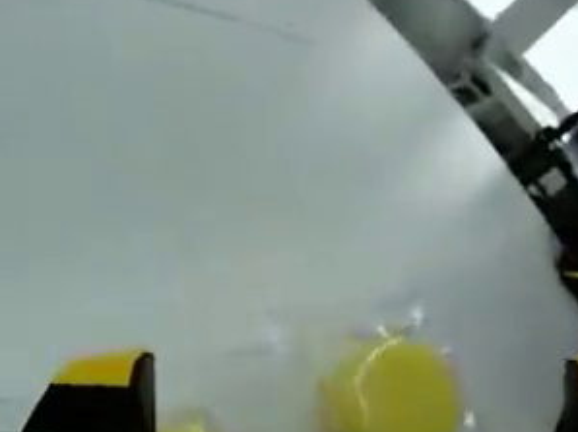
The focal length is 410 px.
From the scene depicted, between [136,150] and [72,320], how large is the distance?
0.123 m

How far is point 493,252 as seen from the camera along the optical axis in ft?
1.546

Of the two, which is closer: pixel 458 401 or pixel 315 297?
pixel 458 401

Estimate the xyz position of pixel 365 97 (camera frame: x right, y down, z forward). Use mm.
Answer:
(100, -157, 524)

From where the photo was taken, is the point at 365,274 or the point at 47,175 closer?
the point at 47,175

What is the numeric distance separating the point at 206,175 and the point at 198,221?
41mm

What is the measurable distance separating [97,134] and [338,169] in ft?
0.724

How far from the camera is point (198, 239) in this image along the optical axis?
244 mm

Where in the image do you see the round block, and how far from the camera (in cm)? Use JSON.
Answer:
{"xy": [386, 400], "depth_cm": 19.5}

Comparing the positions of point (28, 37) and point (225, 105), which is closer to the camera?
point (28, 37)

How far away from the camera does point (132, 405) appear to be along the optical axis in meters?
0.087

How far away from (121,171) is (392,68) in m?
0.588

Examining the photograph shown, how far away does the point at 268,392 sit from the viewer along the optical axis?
0.208 m

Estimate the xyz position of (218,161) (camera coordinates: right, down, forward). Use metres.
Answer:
(-0.052, -0.038, 0.293)

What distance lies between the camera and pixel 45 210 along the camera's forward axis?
0.192 m

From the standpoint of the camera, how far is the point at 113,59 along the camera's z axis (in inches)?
11.19

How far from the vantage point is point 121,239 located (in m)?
0.212

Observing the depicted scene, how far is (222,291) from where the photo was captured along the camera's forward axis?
0.760ft
